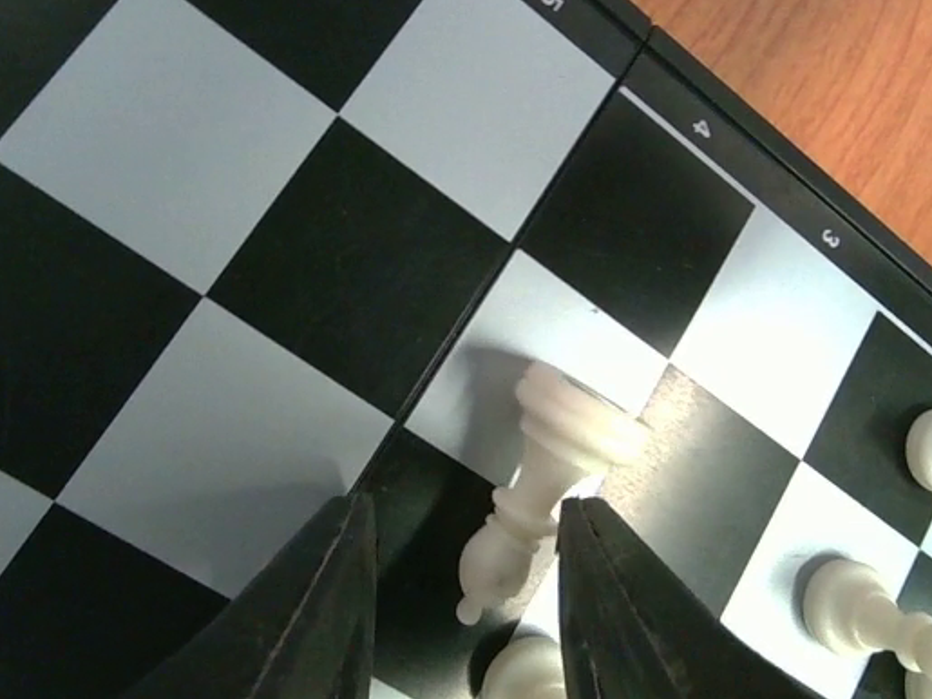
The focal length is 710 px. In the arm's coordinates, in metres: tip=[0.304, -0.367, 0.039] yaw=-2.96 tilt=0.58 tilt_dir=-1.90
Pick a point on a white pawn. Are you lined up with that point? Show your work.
White pawn: at (576, 431)
Going straight down, the gripper lands at: (451, 524)
Offset right in the picture ~ 0.014 m
Offset up in the picture ~ 0.015 m
Picture right, in the arm's axes = (cos(yaw), sin(yaw)) = (cos(-2.96), sin(-2.96)) = (-0.984, -0.181)
Picture up, in the arm's axes = (-sin(yaw), cos(yaw)) = (0.181, -0.984)
Move = offset right * picture right + offset up * picture up = 0.014 * (-0.984, -0.181) + 0.015 * (0.181, -0.984) = (-0.011, -0.017) m
Target = tip + move = (0.304, -0.367) + (-0.011, -0.017) = (0.293, -0.384) m
Length of the move = sqrt((-0.011)**2 + (-0.017)**2) = 0.02025 m
Lined up (within 0.02 m)? 0.02025 >= 0.02, so no
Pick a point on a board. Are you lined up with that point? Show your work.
Board: at (299, 147)
Going straight down, the gripper lands at: (451, 524)
Offset right in the picture ~ -0.021 m
Offset up in the picture ~ 0.055 m
Picture right, in the arm's axes = (cos(yaw), sin(yaw)) = (cos(-2.96), sin(-2.96)) = (-0.984, -0.181)
Picture up, in the arm's axes = (-sin(yaw), cos(yaw)) = (0.181, -0.984)
Move = offset right * picture right + offset up * picture up = -0.021 * (-0.984, -0.181) + 0.055 * (0.181, -0.984) = (0.031, -0.050) m
Target = tip + move = (0.304, -0.367) + (0.031, -0.050) = (0.335, -0.417) m
Length of the move = sqrt(0.031**2 + (-0.050)**2) = 0.059 m
Lined up (within 0.02 m)? 0.059 >= 0.02, so no
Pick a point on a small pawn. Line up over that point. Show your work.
Small pawn: at (855, 618)
Going straight down, the gripper lands at: (451, 524)
Offset right in the picture ~ 0.067 m
Offset up in the picture ~ -0.018 m
Picture right, in the arm's axes = (cos(yaw), sin(yaw)) = (cos(-2.96), sin(-2.96)) = (-0.984, -0.181)
Picture up, in the arm's axes = (-sin(yaw), cos(yaw)) = (0.181, -0.984)
Move = offset right * picture right + offset up * picture up = 0.067 * (-0.984, -0.181) + (-0.018) * (0.181, -0.984) = (-0.069, 0.006) m
Target = tip + move = (0.304, -0.367) + (-0.069, 0.006) = (0.235, -0.361) m
Length of the move = sqrt((-0.069)**2 + 0.006**2) = 0.069 m
Lined up before moving (within 0.02 m)? 0.069 >= 0.02, so no
